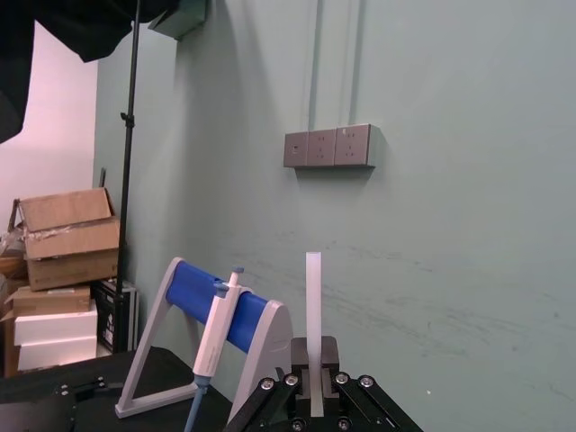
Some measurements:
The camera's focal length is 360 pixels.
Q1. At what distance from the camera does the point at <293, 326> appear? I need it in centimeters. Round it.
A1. 93 cm

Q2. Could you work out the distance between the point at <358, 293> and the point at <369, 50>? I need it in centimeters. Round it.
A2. 55 cm

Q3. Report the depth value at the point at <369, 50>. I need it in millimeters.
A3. 791 mm

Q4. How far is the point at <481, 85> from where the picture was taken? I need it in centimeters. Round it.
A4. 62 cm

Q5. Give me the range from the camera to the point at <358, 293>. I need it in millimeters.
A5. 790 mm

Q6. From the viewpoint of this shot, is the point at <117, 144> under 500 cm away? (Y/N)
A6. Y

